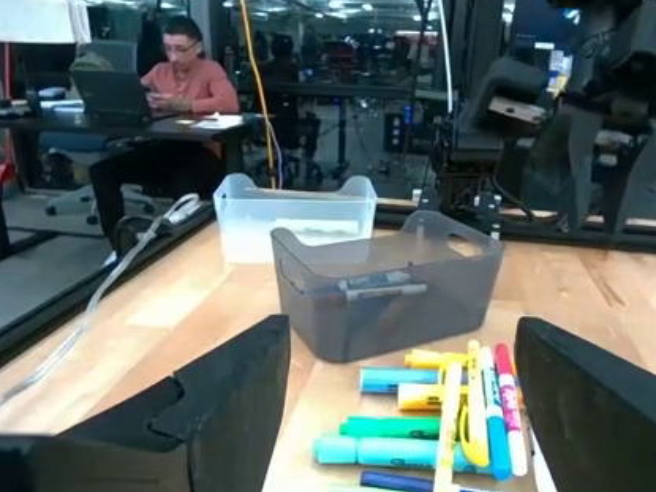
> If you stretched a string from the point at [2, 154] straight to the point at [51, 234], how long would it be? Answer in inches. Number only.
37.6
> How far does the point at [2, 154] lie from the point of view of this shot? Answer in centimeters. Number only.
363.6
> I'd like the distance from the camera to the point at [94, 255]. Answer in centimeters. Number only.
287.7
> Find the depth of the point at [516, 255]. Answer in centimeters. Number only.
68.0
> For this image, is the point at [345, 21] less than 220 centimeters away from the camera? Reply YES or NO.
NO
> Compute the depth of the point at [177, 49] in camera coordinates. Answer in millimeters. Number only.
2444
